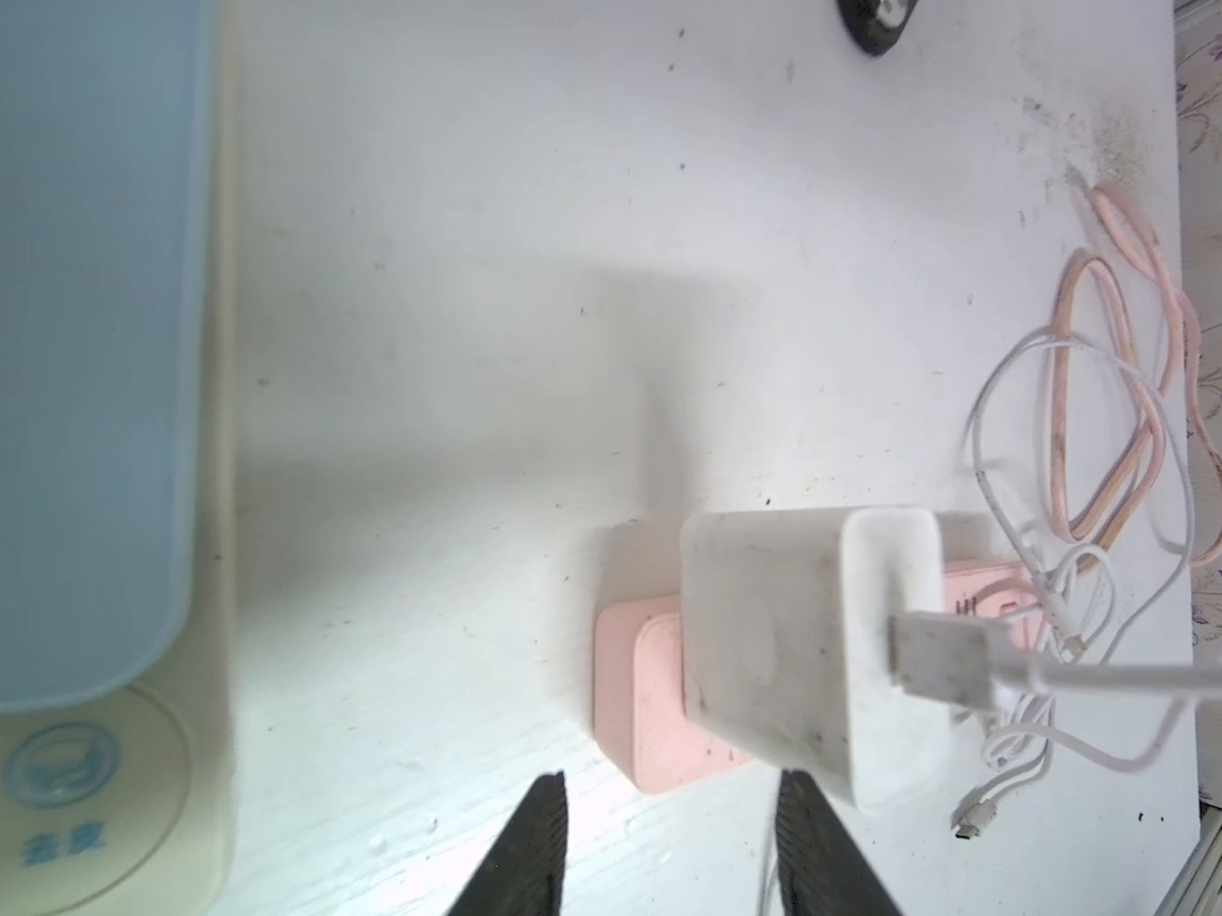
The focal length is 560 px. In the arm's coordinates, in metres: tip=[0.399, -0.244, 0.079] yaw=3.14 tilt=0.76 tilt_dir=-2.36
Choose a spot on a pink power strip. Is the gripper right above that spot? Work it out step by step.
Pink power strip: pixel (631, 693)
Going straight down, the gripper lands at: (534, 691)
Offset right in the picture ~ 0.016 m
Offset up in the picture ~ 0.003 m
Picture right, in the arm's axes = (cos(yaw), sin(yaw)) = (cos(3.14), sin(3.14)) = (-1.000, 0.002)
Picture up, in the arm's axes = (-sin(yaw), cos(yaw)) = (-0.002, -1.000)
Move = offset right * picture right + offset up * picture up = 0.016 * (-1.000, 0.002) + 0.003 * (-0.002, -1.000) = (-0.016, -0.003) m
Target = tip + move = (0.399, -0.244) + (-0.016, -0.003) = (0.383, -0.247) m
Distance to move = sqrt((-0.016)**2 + (-0.003)**2) = 0.016 m
Lined up (within 0.02 m)? 0.016 < 0.02, so yes
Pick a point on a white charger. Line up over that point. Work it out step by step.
White charger: pixel (785, 651)
Going straight down, the gripper lands at: (534, 691)
Offset right in the picture ~ 0.027 m
Offset up in the picture ~ 0.020 m
Picture right, in the arm's axes = (cos(yaw), sin(yaw)) = (cos(3.14), sin(3.14)) = (-1.000, 0.002)
Picture up, in the arm's axes = (-sin(yaw), cos(yaw)) = (-0.002, -1.000)
Move = offset right * picture right + offset up * picture up = 0.027 * (-1.000, 0.002) + 0.020 * (-0.002, -1.000) = (-0.027, -0.020) m
Target = tip + move = (0.399, -0.244) + (-0.027, -0.020) = (0.372, -0.264) m
Distance to move = sqrt((-0.027)**2 + (-0.020)**2) = 0.034 m
Already lined up (within 0.02 m)? 0.034 >= 0.02, so no
